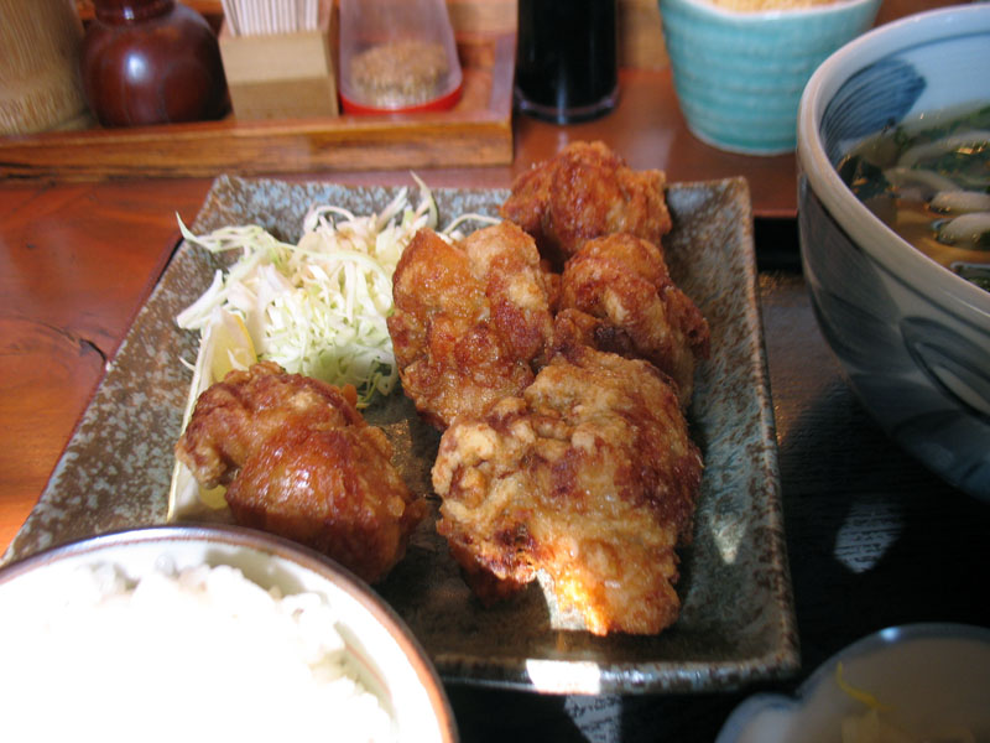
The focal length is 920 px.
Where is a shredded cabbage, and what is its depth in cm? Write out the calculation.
Position in the image: (319, 290)
Edges: (178, 325), (495, 221)
Apparent size = sqrt((495 - 178)^2 + (325 - 221)^2) = 334 px
Real size: about 10.1 cm
Depth = focal length * real size / apparent size = 920 * 10.1 / 334 = 27.8 cm
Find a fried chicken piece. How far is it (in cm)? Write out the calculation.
Position in the image: (576, 492)
Edges: (543, 368), (610, 630)
Apparent size = sqrt((610 - 543)^2 + (630 - 368)^2) = 270 px
Real size: about 5.9 cm
Depth = focal length * real size / apparent size = 920 * 5.9 / 270 = 20.1 cm
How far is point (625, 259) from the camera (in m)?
0.237
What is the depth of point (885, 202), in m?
0.224
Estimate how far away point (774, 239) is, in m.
0.289
